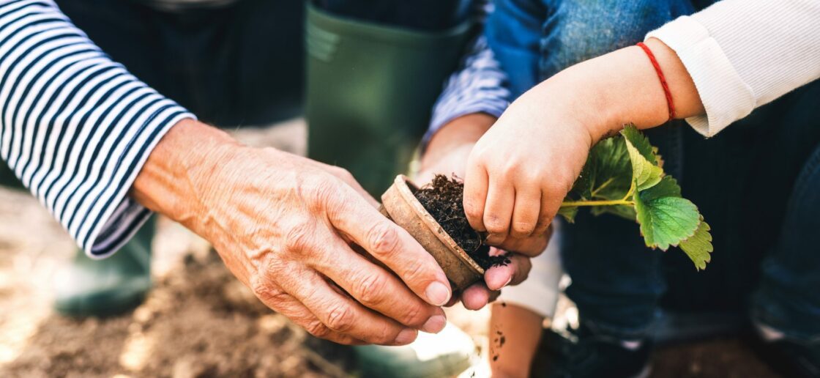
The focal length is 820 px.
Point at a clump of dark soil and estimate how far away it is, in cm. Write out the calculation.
Pixel: (456, 218)
Opposite edges: (430, 183), (491, 266)
Size in the image = √((491 − 430)² + (266 − 183)²) = 103 px
True size ≈ 7.0 cm
Distance = focal length × true size ÷ size in the image = 820 × 7.0 ÷ 103 = 55.7 cm
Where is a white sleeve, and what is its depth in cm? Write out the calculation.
Pixel: (539, 280)
Opposite edges: (526, 308), (559, 222)
Size in the image = √((559 − 526)² + (308 − 222)²) = 92 px
True size ≈ 7.9 cm
Distance = focal length × true size ÷ size in the image = 820 × 7.9 ÷ 92 = 70.4 cm
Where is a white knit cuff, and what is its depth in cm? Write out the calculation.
Pixel: (708, 75)
Opposite edges: (676, 19), (733, 121)
Size in the image = √((733 − 676)² + (121 − 19)²) = 117 px
True size ≈ 7.4 cm
Distance = focal length × true size ÷ size in the image = 820 × 7.4 ÷ 117 = 51.9 cm
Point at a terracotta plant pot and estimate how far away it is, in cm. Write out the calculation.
Pixel: (429, 233)
Opposite edges: (388, 187), (473, 282)
Size in the image = √((473 − 388)² + (282 − 187)²) = 127 px
True size ≈ 8.4 cm
Distance = focal length × true size ÷ size in the image = 820 × 8.4 ÷ 127 = 54.2 cm
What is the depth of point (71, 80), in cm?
60.7
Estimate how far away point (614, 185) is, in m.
0.587
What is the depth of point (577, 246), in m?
0.705
